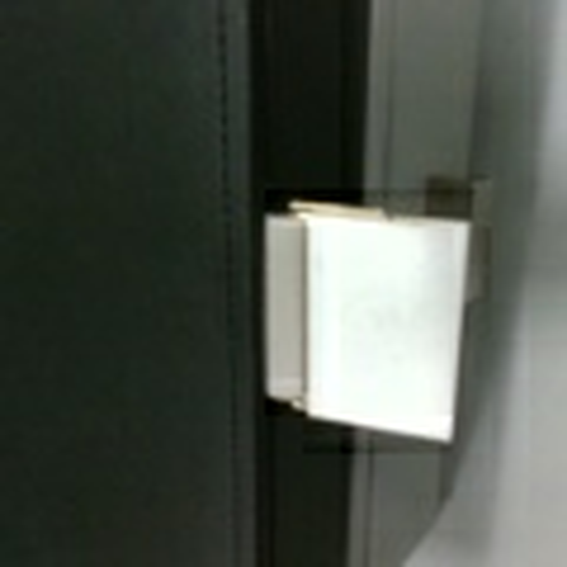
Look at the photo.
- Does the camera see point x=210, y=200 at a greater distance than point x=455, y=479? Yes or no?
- no
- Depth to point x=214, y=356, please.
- 6.3 in or so.
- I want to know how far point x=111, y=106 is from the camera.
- 6.0 in from the camera.
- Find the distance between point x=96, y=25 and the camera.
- I'd estimate 5.9 in.
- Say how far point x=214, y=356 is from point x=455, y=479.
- It comes to 5.8 in.
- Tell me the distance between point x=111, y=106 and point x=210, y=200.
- 1.2 in or so.
